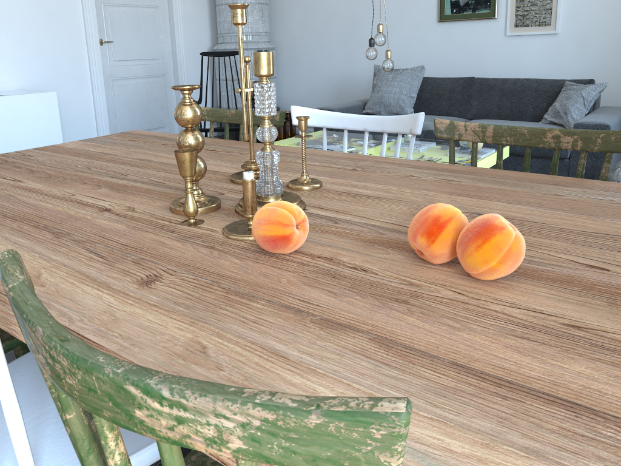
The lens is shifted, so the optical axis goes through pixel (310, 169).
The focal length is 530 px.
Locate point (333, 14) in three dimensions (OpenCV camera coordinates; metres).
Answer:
(0.25, -1.69, 5.82)

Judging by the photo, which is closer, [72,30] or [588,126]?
[588,126]

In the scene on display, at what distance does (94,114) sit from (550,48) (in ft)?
13.9

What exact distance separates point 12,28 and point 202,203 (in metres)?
4.33

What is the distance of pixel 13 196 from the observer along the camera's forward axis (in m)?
1.21

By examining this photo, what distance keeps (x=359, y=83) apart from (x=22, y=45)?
3239mm

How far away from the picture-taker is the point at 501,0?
4761 mm

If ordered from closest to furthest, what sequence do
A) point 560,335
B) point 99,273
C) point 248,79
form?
point 560,335 < point 99,273 < point 248,79

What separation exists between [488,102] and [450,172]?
354cm

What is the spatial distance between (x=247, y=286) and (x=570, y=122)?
3.78 metres

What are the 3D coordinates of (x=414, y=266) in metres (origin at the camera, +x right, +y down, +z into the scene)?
(0.15, 0.14, 0.77)

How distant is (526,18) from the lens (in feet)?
15.3

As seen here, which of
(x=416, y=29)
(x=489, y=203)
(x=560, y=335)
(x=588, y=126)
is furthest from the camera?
(x=416, y=29)

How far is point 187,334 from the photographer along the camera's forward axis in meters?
0.59

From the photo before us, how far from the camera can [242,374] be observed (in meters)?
0.52

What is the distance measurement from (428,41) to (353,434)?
5.26 metres

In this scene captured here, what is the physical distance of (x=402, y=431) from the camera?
296mm

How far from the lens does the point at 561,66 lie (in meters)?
4.58

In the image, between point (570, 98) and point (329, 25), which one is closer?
point (570, 98)

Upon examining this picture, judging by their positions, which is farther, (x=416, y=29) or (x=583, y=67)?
(x=416, y=29)

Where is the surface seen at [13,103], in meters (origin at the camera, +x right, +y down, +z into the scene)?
(-2.25, -0.50, 4.03)

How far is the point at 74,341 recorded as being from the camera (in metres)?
0.41

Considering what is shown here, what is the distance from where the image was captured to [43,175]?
142 cm
